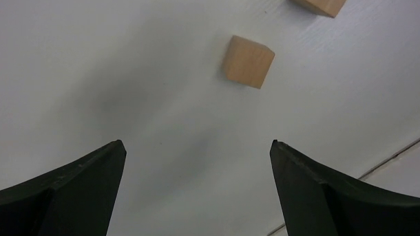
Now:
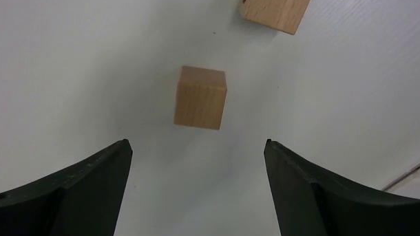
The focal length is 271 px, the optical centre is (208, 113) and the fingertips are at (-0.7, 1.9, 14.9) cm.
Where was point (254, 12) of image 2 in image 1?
out of view
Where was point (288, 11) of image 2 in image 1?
out of view
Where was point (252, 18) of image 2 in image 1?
out of view
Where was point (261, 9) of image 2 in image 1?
out of view
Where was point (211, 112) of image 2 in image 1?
[258, 72]
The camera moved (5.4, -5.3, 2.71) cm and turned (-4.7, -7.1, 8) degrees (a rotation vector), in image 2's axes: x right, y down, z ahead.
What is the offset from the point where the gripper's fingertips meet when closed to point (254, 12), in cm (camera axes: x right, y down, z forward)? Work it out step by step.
Match in image 1: out of view, so can't triangulate
Estimated depth ~ 13.7 cm
Right of the camera = (x - centre x) * depth / focal length = (254 - 208) * 13.7 / 271 = 2.3 cm
Down from the camera = (y - centre y) * depth / focal length = (12 - 113) * 13.7 / 271 = -5.1 cm
From the fingertips = (right, down, depth) - fingertips = (2.3, -5.1, 13.7) - (-0.7, 1.9, 14.9) = (3.0, -7.0, -1.2) cm
Is that point where the fingertips would close? no
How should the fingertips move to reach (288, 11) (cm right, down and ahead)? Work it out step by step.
Match in image 1: out of view, so can't triangulate
Estimated depth ~ 13.6 cm
Right of the camera = (x - centre x) * depth / focal length = (288 - 208) * 13.6 / 271 = 4.0 cm
Down from the camera = (y - centre y) * depth / focal length = (11 - 113) * 13.6 / 271 = -5.1 cm
From the fingertips = (right, down, depth) - fingertips = (4.0, -5.1, 13.6) - (-0.7, 1.9, 14.9) = (4.7, -7.0, -1.3) cm
Is that point where the fingertips would close? no
